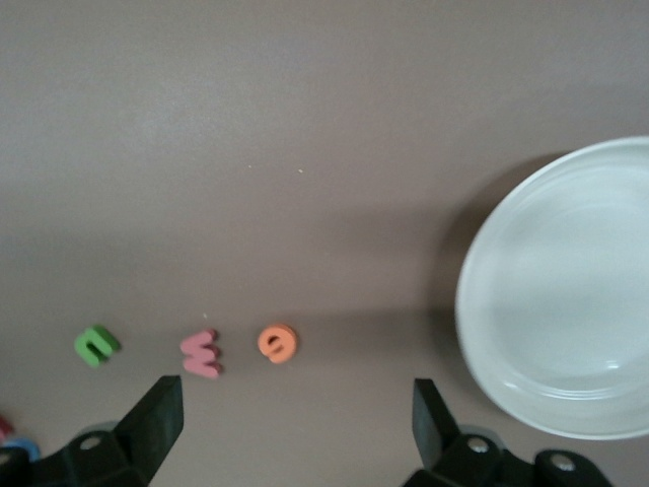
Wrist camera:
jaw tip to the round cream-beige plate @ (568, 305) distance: 205 mm
